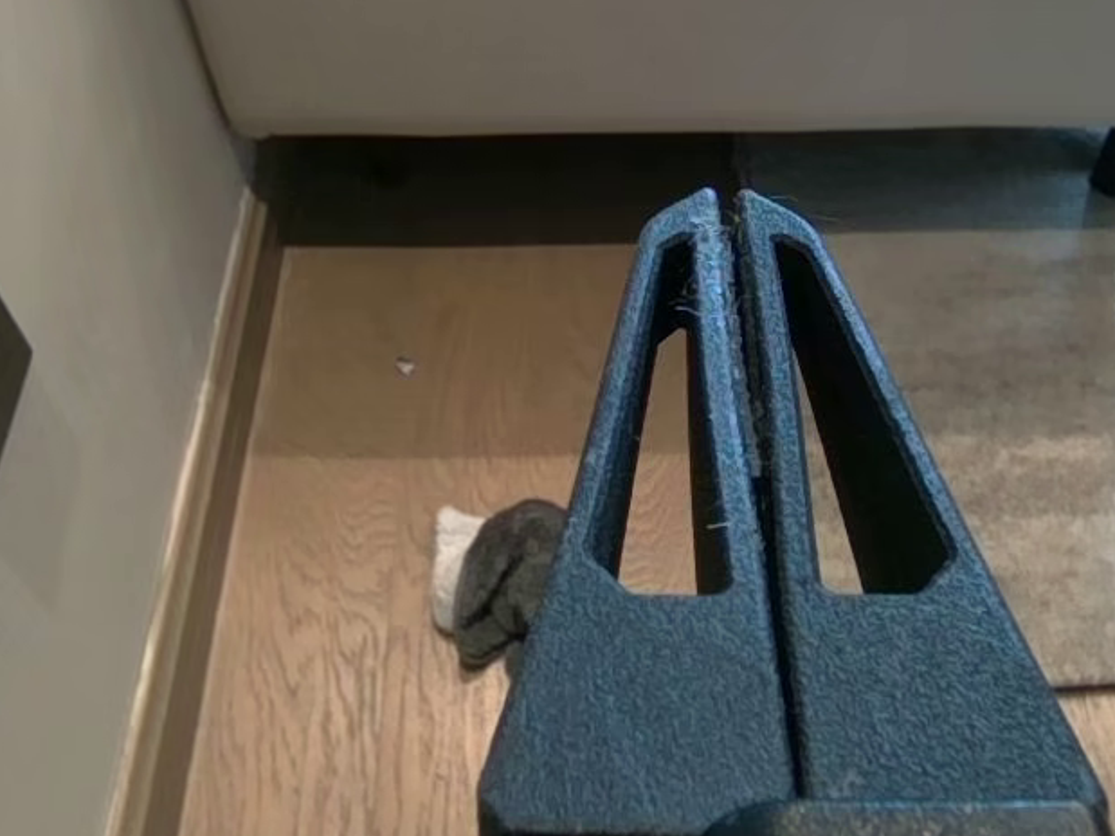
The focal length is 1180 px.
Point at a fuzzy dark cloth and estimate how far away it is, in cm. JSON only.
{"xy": [508, 561], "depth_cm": 76.2}
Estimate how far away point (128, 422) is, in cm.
68.4
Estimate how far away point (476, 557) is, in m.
0.775
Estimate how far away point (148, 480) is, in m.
0.711
